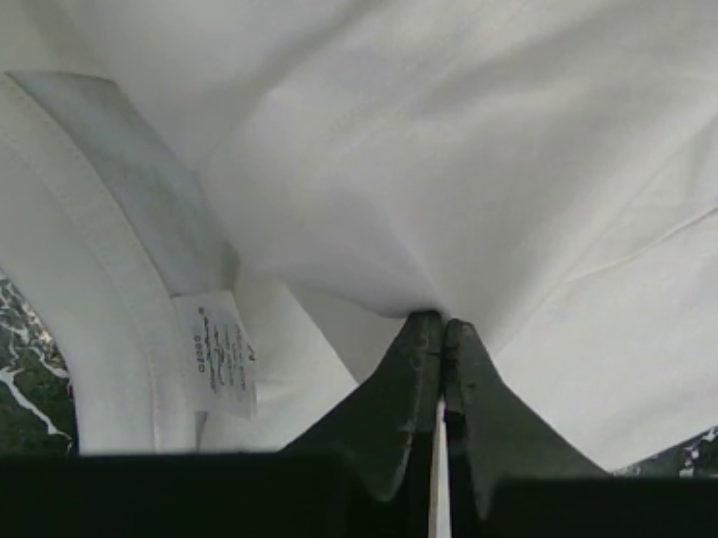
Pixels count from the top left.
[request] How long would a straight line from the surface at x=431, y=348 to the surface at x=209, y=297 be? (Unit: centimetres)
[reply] 8.4
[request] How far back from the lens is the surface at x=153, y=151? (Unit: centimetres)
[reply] 17.4
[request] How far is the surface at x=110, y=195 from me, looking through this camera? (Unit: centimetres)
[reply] 17.7
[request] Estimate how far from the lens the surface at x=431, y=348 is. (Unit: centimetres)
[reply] 12.4
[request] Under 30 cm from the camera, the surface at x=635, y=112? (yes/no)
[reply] Yes.
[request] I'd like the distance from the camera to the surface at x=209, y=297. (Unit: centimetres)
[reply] 19.2
